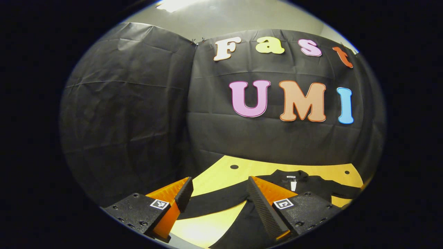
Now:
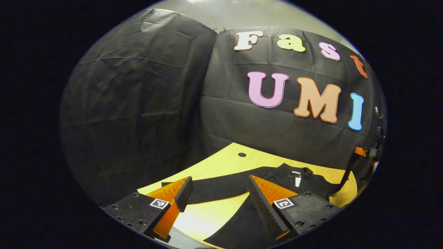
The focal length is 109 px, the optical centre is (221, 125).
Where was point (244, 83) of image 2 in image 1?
[227, 94]
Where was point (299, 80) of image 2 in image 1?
[281, 85]
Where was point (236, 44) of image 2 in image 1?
[215, 54]
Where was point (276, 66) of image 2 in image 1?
[257, 73]
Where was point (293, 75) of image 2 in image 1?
[274, 80]
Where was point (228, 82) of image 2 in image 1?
[211, 95]
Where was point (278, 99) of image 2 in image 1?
[262, 107]
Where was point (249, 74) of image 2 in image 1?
[231, 85]
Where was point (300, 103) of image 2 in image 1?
[286, 107]
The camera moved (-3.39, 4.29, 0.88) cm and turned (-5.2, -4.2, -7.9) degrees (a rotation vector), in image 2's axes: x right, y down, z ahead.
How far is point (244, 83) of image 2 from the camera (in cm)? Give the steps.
Same point in image 1: (227, 94)
Lens distortion: too large to triangulate
Depth ≈ 77.3 cm
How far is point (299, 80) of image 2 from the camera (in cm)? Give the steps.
Same point in image 1: (281, 85)
Lens distortion: too large to triangulate
Depth ≈ 53.4 cm
